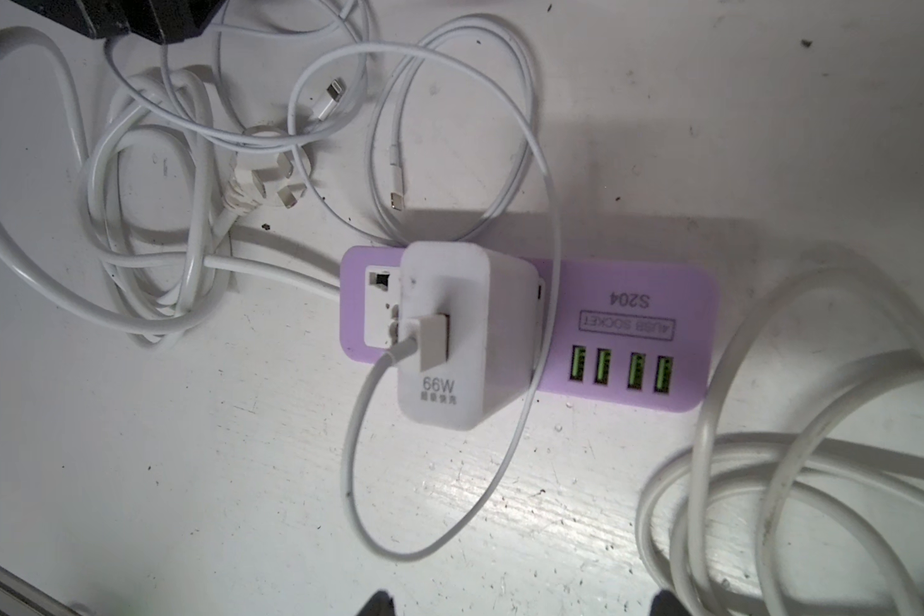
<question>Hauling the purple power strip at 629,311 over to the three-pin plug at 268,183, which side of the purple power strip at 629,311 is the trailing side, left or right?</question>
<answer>right</answer>
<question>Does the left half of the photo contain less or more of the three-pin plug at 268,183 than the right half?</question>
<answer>more</answer>
